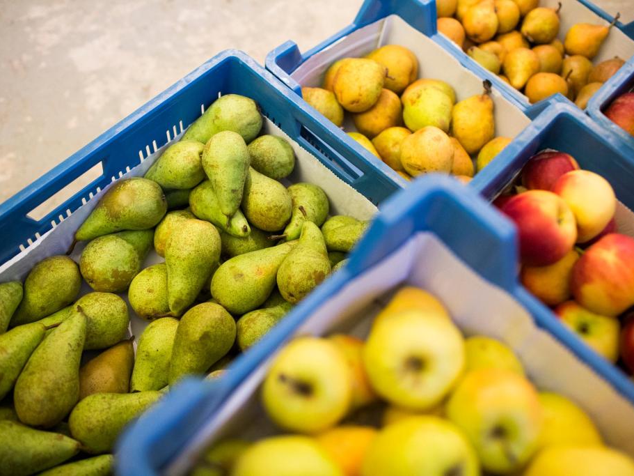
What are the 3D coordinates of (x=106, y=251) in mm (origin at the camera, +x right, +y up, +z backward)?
(-462, -31, -1151)

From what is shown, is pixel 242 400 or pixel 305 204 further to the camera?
pixel 305 204

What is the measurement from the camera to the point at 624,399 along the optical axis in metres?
0.59

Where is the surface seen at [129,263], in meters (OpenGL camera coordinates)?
(-0.42, -0.06, -1.17)

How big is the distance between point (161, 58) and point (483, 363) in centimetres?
198

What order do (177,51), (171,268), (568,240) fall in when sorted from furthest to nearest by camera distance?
1. (177,51)
2. (171,268)
3. (568,240)

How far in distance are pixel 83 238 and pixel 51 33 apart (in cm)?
139

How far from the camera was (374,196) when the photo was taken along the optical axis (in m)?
1.25

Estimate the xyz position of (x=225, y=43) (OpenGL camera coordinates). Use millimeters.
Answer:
(-394, 834, -2252)

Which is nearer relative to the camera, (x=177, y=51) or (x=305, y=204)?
(x=305, y=204)

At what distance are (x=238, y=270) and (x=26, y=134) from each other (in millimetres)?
1270

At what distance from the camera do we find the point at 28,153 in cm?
187

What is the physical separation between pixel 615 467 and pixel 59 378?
87 centimetres

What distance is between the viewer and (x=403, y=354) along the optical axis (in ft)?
1.83

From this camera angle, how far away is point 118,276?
3.80 feet

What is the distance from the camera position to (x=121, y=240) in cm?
118

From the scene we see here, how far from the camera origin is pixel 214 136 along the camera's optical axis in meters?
1.21

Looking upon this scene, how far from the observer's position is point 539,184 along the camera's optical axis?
89 centimetres

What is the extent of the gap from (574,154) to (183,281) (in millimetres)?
808

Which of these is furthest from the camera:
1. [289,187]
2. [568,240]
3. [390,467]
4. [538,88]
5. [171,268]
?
[538,88]

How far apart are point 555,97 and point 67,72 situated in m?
1.82

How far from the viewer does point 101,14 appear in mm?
2246

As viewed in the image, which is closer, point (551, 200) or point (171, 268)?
point (551, 200)
